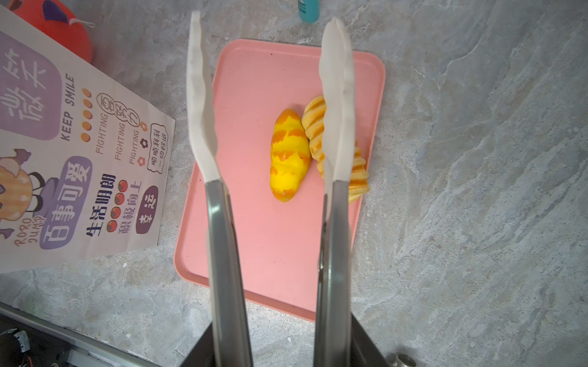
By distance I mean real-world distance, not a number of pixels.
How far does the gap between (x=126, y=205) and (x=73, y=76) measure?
14.7 centimetres

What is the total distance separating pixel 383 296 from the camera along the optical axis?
0.297 m

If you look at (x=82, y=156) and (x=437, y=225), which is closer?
(x=82, y=156)

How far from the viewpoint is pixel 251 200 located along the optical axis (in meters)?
0.332

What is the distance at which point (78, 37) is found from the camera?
360 mm

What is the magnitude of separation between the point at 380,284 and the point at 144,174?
37.7 centimetres

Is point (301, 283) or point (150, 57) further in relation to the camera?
point (150, 57)

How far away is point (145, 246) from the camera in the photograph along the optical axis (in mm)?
335

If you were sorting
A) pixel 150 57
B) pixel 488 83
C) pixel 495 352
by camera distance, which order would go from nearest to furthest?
pixel 495 352 → pixel 488 83 → pixel 150 57

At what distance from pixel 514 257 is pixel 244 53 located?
489mm

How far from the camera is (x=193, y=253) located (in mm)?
342

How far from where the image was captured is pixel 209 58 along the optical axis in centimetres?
36.5

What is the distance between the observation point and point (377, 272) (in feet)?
0.985

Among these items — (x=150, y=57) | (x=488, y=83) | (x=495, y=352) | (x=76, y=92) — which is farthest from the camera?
(x=150, y=57)

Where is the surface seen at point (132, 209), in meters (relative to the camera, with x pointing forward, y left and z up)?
(0.299, 0.218, -0.015)

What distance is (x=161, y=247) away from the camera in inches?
14.04

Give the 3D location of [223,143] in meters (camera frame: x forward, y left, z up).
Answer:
(0.346, 0.100, 0.086)

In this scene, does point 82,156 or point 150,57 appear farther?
point 150,57

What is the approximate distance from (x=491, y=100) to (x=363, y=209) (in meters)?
0.228

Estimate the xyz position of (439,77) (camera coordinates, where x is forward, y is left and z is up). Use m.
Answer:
(0.306, -0.232, 0.168)

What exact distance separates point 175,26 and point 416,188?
49.1cm

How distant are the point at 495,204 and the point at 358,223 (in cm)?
18.4

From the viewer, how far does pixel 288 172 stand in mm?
291
